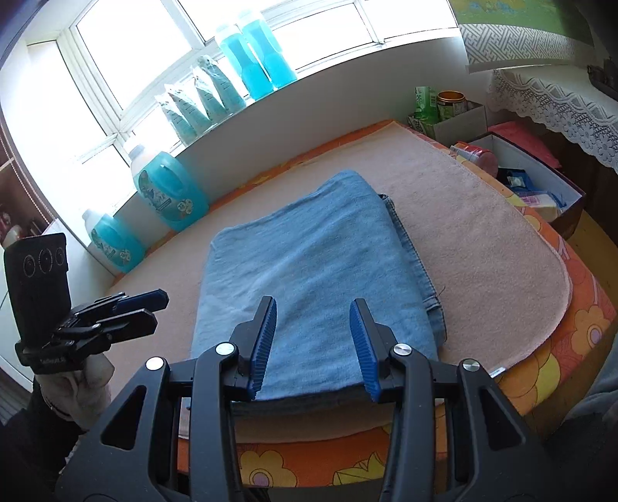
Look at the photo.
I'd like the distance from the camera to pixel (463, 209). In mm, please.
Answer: 247 mm
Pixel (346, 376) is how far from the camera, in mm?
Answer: 139 mm
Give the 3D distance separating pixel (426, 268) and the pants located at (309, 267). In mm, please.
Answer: 119 mm
